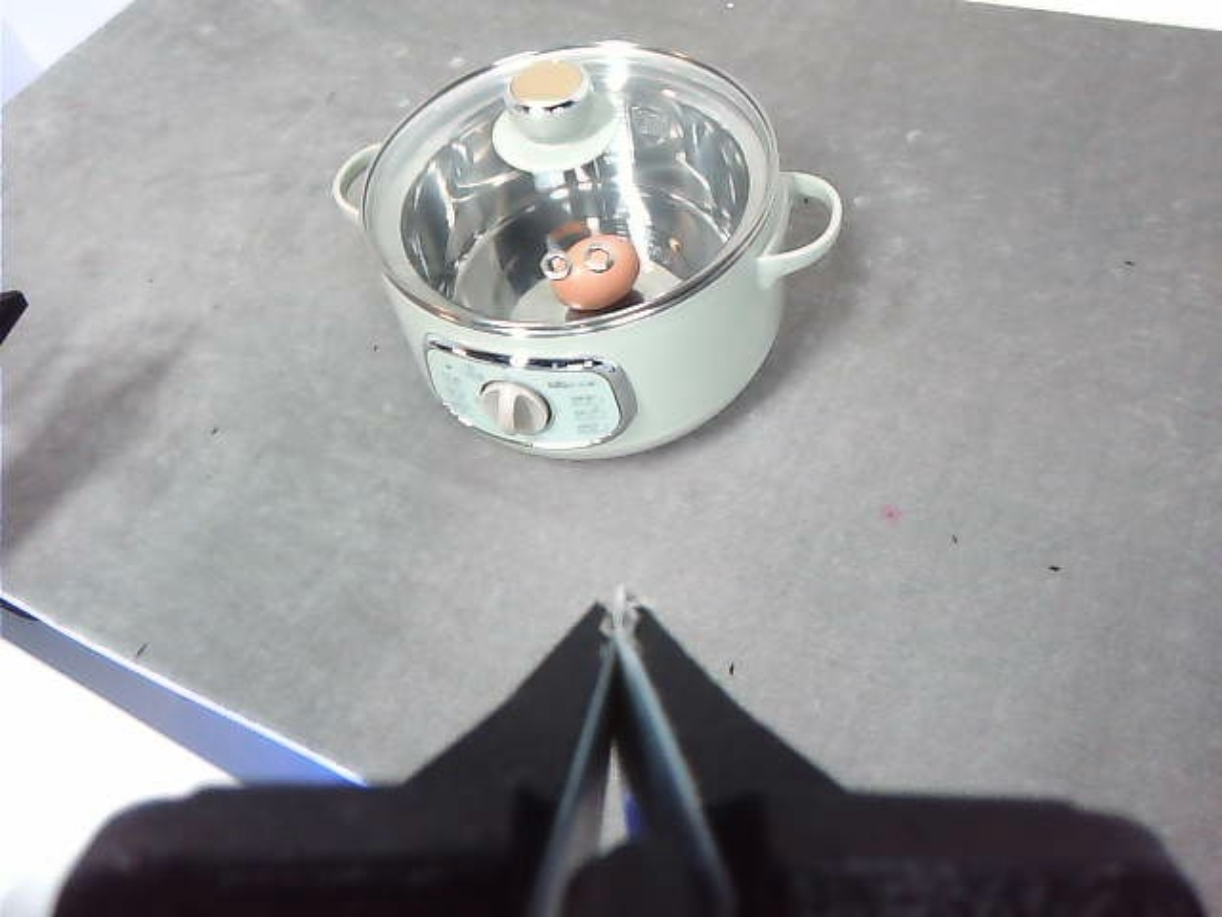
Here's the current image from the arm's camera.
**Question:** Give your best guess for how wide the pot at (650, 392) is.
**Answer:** around 24.3 cm

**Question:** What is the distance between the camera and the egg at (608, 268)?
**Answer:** around 52.9 cm

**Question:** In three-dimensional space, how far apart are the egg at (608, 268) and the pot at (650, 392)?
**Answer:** around 10.1 cm

